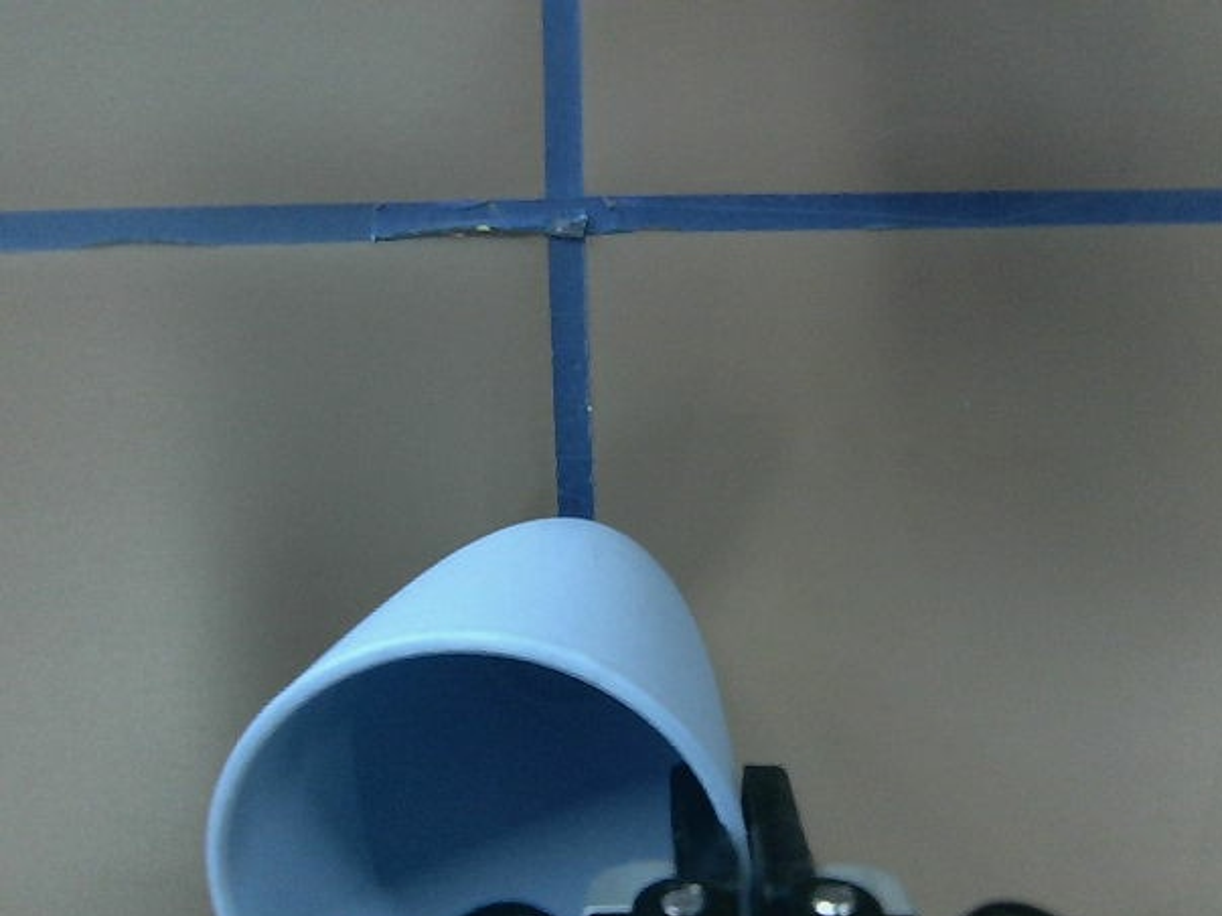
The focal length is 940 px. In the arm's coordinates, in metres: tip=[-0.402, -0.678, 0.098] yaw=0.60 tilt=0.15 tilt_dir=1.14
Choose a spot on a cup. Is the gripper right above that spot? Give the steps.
Cup: at (479, 748)
Going straight down, the gripper lands at: (652, 682)
Error right in the picture ≈ -0.046 m
Error up in the picture ≈ -0.006 m
Picture right, in the arm's axes = (cos(yaw), sin(yaw)) = (cos(0.60), sin(0.60)) = (0.825, 0.565)
Picture up, in the arm's axes = (-sin(yaw), cos(yaw)) = (-0.565, 0.825)
Move = error right × picture right + error up × picture up = -0.046 × (0.825, 0.565) + (-0.006) × (-0.565, 0.825) = (-0.035, -0.031) m
New position = tip + move = (-0.402, -0.678) + (-0.035, -0.031) = (-0.437, -0.709) m
Length of the move = √((-0.035)² + (-0.031)²) = 0.047 m
Lined up (within 0.02 m)? 0.047 ≥ 0.02, so no
